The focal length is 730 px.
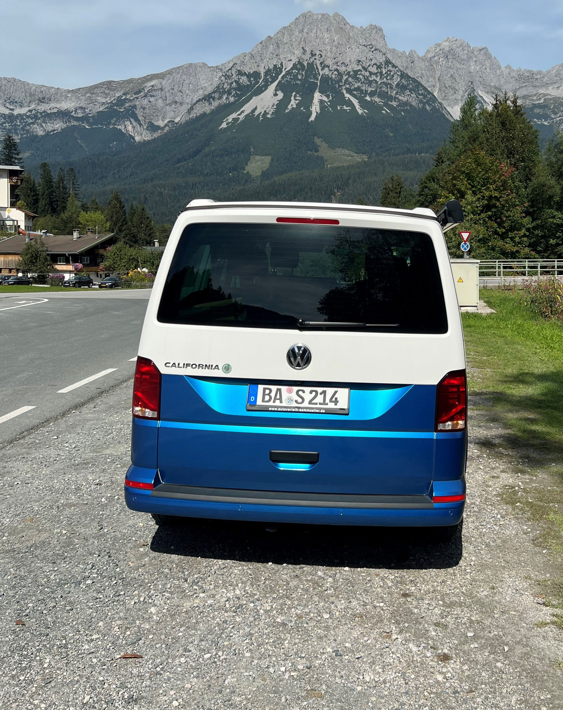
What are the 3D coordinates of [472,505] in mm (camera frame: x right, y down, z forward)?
(1339, 1055, 5082)

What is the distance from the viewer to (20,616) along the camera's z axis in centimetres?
330

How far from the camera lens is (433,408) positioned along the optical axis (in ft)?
11.8

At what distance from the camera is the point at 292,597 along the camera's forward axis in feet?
11.8

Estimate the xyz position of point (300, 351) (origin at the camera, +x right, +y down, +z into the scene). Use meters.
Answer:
(0.10, -0.02, 3.60)

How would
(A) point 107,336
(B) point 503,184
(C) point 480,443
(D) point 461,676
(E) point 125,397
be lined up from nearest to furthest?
(D) point 461,676 < (C) point 480,443 < (E) point 125,397 < (A) point 107,336 < (B) point 503,184

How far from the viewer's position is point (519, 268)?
1823 inches

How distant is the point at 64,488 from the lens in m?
5.16

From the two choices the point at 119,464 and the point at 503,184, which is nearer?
the point at 119,464

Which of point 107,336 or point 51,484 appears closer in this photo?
point 51,484

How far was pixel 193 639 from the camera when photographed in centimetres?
314

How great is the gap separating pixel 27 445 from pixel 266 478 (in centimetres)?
343

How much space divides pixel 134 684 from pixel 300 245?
214 centimetres

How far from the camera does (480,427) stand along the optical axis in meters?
7.48

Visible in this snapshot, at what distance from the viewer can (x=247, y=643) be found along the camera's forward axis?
3115mm

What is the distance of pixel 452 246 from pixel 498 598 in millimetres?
48016

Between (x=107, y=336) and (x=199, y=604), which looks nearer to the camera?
(x=199, y=604)

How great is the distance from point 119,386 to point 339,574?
608 centimetres

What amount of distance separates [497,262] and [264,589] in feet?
156

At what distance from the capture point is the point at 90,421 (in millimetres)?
7336

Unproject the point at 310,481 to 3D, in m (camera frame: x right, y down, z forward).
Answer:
(0.15, 0.63, 3.64)

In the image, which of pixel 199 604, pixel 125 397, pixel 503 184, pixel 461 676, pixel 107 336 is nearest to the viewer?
pixel 461 676

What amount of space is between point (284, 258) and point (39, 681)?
217 cm
